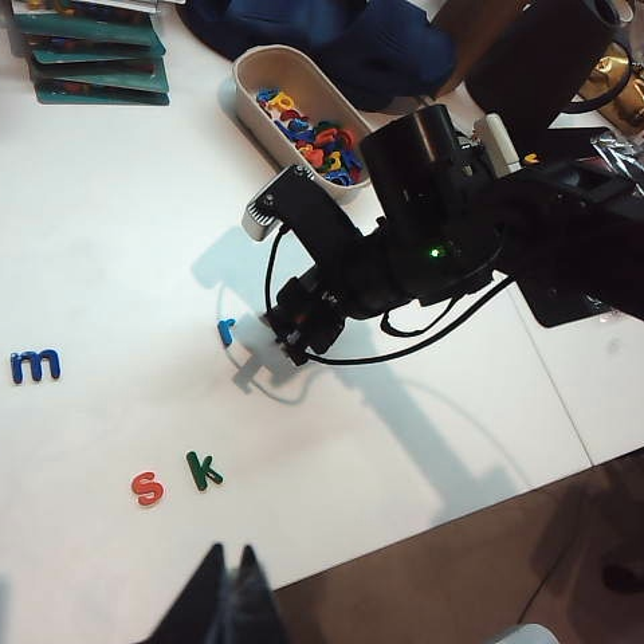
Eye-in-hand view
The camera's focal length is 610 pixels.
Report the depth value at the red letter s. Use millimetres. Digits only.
462
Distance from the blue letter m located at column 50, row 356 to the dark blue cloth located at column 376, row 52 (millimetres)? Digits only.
477
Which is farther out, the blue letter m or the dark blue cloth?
dark blue cloth
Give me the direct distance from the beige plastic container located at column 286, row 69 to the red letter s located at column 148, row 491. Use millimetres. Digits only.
479
